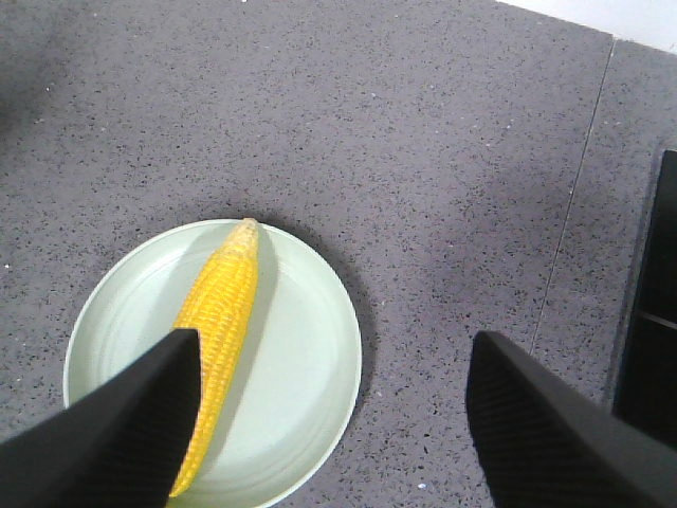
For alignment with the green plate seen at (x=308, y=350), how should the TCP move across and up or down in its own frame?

Left 0.019 meters, then down 0.133 meters.

